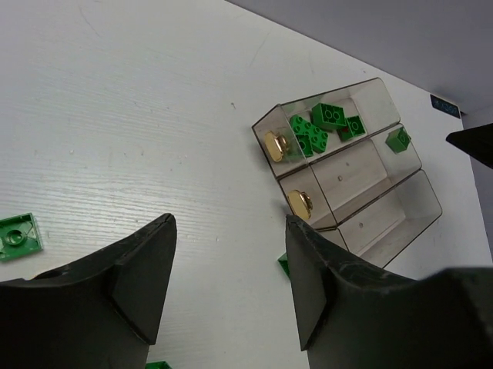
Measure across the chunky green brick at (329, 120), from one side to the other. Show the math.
Real size ≈ 3.9 cm
Edge pixels: (329, 104), (329, 130)
Apparent size = 130 - 104 = 26 px
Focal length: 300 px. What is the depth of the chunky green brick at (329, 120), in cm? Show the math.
Distance = focal length × real size / apparent size = 300 × 3.9 / 26 = 45.0 cm
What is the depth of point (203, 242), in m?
0.338
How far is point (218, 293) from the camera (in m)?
0.332
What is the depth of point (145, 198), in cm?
32.0
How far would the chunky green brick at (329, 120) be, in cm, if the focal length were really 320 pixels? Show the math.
Distance = focal length × real size / apparent size = 320 × 3.9 / 26 = 48.0 cm
